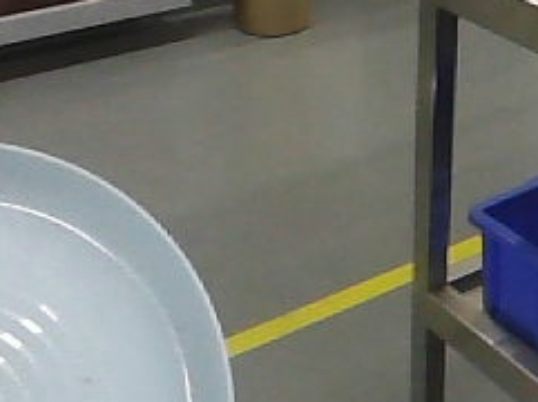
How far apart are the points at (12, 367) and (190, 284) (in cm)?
6.2
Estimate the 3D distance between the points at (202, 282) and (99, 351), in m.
0.04
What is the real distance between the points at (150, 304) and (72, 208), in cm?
4.2
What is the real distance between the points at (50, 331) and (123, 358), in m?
0.03
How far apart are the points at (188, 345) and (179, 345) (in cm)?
0.3
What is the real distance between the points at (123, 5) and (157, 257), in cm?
304.8
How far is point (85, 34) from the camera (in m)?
3.28
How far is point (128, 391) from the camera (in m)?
0.35
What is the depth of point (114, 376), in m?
0.35
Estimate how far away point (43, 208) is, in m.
0.37
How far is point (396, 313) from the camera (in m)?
2.20
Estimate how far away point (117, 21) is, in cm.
328.2
